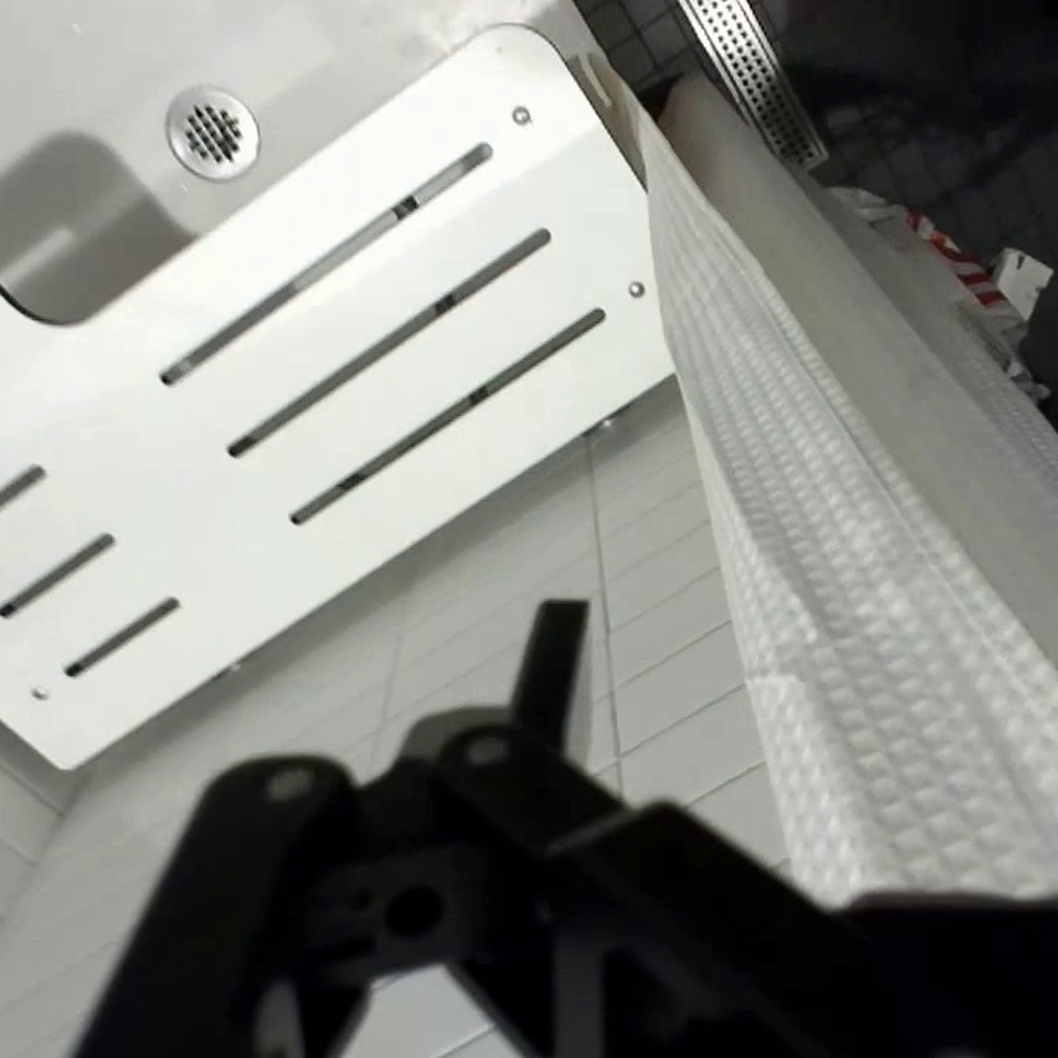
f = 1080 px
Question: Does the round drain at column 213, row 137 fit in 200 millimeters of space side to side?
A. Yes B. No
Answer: A.

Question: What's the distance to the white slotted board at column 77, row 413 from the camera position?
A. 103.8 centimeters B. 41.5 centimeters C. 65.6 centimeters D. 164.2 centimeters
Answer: A.

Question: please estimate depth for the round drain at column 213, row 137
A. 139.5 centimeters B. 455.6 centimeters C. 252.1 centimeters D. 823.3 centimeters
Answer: A.

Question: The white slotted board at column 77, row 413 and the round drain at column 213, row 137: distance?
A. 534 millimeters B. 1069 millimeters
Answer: A.

